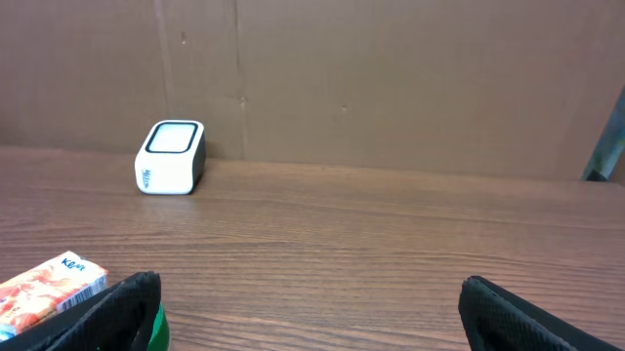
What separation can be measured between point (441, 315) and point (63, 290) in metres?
0.342

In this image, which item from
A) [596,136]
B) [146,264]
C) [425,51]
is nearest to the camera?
[146,264]

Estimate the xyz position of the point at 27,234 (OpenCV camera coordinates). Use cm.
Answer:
(-36.4, 7.8, 40.5)

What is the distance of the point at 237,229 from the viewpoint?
16.98 inches

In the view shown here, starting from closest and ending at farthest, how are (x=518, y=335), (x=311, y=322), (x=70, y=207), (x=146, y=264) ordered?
(x=518, y=335)
(x=311, y=322)
(x=146, y=264)
(x=70, y=207)

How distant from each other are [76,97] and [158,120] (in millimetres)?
172

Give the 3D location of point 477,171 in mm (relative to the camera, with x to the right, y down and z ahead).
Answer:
(327, -6, 617)

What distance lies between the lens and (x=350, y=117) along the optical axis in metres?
0.593

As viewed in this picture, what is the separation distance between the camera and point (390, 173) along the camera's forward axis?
615 millimetres

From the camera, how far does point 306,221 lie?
45.4 centimetres

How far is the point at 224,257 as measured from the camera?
0.377 m

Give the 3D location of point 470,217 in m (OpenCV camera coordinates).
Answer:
(0.243, 0.066, 0.478)

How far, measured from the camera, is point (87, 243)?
393 millimetres

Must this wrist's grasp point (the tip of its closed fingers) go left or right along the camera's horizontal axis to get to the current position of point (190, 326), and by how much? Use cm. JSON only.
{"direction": "left", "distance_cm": 11.0}

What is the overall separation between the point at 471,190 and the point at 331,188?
0.814 ft

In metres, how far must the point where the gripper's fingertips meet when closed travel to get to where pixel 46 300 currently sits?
0.266

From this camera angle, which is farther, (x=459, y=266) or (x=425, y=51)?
(x=425, y=51)

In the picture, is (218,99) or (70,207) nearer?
(70,207)

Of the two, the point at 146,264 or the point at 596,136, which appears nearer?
the point at 146,264

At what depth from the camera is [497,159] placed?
1.976 ft

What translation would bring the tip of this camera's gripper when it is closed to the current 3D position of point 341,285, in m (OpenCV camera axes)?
(0.035, 0.086, 0.250)

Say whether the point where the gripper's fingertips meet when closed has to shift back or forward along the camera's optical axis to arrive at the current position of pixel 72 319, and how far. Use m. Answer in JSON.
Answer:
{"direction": "back", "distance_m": 0.030}

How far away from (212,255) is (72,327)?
1.089ft

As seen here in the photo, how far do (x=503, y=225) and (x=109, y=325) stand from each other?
51.2 centimetres

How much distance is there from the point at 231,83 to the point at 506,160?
0.539 meters

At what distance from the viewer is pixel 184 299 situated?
12.58 inches

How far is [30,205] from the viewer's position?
467 millimetres
